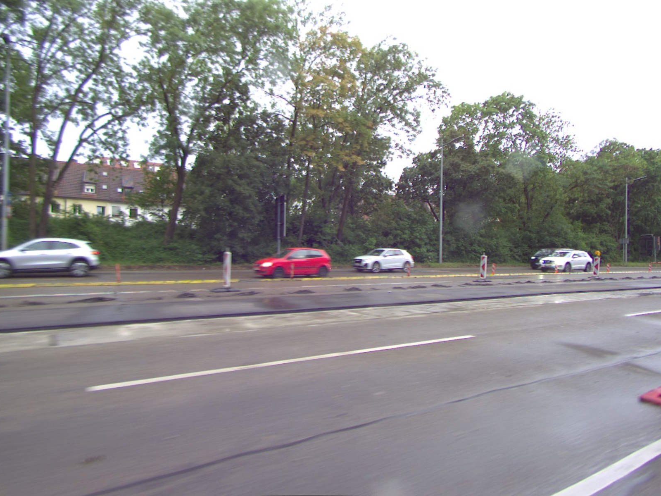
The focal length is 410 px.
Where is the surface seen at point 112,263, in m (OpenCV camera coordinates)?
(-9.77, 0.66, 17.78)

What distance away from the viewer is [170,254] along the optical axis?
23264mm

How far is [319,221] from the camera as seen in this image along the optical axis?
29.8 meters

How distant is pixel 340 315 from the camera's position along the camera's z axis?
29.7ft

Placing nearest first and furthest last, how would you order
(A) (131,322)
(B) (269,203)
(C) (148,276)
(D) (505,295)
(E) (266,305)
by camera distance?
(A) (131,322)
(E) (266,305)
(D) (505,295)
(C) (148,276)
(B) (269,203)

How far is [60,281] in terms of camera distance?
13569 millimetres

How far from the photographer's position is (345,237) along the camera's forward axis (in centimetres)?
3232

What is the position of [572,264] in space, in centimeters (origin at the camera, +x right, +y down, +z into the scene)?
(1880, 124, 3266)

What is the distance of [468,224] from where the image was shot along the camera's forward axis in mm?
38686

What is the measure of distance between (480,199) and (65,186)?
52010 mm

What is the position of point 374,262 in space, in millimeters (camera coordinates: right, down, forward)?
(2744, 863, 25762)

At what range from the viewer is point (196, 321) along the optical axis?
26.6 ft

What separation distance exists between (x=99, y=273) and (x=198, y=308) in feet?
36.2

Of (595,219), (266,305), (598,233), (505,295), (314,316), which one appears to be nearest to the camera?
(314,316)

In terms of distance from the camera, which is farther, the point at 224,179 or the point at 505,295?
the point at 224,179

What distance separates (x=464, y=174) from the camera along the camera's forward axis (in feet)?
116

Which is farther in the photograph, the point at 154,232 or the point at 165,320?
the point at 154,232

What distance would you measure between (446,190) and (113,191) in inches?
1799

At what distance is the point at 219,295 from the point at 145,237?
15.5m

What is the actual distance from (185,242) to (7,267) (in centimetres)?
965

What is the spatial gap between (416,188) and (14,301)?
30812 millimetres

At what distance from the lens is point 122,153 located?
94.1ft

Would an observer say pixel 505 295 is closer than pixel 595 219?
Yes
